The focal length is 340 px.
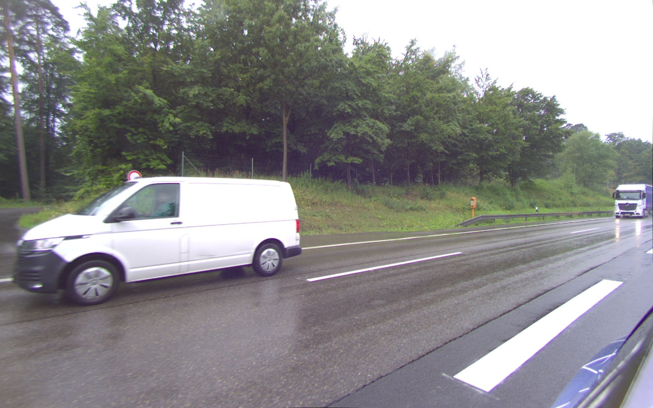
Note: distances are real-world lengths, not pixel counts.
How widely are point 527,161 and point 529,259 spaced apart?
139 ft

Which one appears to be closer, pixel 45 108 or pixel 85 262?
pixel 85 262

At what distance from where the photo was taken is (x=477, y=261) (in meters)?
8.52

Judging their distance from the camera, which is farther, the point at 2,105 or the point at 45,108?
the point at 45,108

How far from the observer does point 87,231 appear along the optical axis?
499 centimetres

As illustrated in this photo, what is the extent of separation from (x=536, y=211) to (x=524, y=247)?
2715 cm

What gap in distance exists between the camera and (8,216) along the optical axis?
20018 millimetres

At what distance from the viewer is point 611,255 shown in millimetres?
9538

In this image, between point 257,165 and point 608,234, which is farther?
point 257,165

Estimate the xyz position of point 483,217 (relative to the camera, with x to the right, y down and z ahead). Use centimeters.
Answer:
(1154, 123, 2420)

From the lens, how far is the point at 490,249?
1065 cm

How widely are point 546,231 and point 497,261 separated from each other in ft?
39.9

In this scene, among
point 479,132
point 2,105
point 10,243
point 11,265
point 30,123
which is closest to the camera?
point 11,265

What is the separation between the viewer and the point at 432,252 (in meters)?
9.93

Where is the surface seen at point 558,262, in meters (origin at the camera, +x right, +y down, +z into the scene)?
(6.00, 1.51, 8.55)

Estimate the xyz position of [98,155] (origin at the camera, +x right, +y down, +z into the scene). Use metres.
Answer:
(-14.32, -2.76, 21.58)

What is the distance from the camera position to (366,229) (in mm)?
17743

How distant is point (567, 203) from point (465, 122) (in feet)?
65.8

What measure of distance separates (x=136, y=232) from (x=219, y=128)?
16434mm

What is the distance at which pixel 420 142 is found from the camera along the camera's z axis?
96.9ft

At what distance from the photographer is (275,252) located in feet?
22.8

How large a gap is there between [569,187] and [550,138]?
59.8 ft

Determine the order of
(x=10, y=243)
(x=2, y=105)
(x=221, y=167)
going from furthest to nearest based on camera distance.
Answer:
(x=2, y=105) → (x=221, y=167) → (x=10, y=243)
